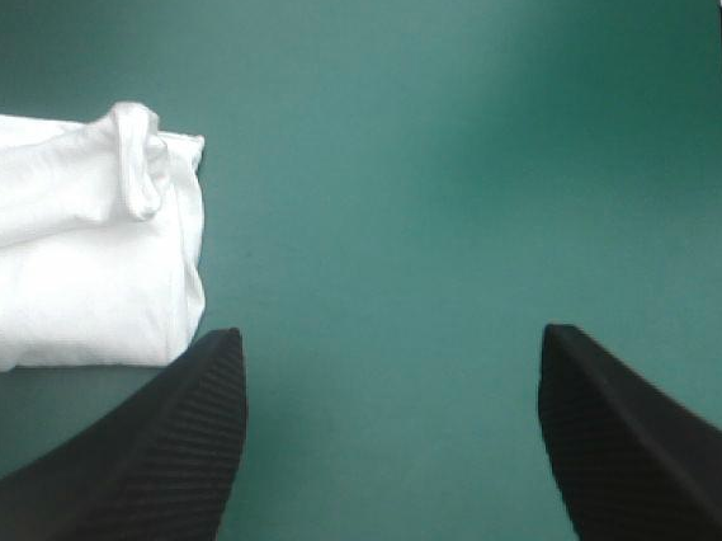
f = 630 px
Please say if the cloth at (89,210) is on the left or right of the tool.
left
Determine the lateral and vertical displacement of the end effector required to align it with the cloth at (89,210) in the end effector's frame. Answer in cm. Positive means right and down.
-16.1, 5.1
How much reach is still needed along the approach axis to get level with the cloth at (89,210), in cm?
21.9
